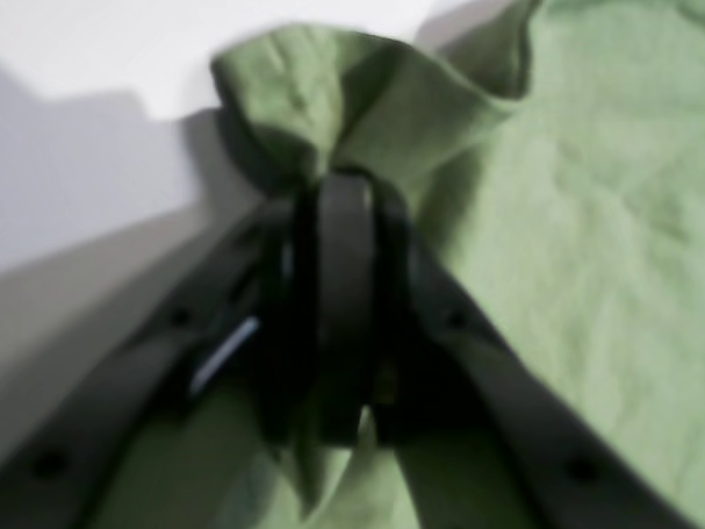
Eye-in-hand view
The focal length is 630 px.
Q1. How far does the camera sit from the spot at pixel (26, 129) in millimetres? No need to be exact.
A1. 109 millimetres

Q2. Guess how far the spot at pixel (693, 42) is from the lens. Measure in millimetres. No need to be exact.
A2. 193 millimetres

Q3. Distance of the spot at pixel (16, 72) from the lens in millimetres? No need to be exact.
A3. 107 millimetres

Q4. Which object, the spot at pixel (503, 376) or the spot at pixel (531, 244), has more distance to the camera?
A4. the spot at pixel (531, 244)

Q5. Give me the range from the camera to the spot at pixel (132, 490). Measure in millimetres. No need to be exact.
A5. 66 millimetres

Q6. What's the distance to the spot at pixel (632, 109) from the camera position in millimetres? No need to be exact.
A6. 188 millimetres

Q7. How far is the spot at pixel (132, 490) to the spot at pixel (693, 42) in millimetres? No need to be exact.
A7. 200 millimetres

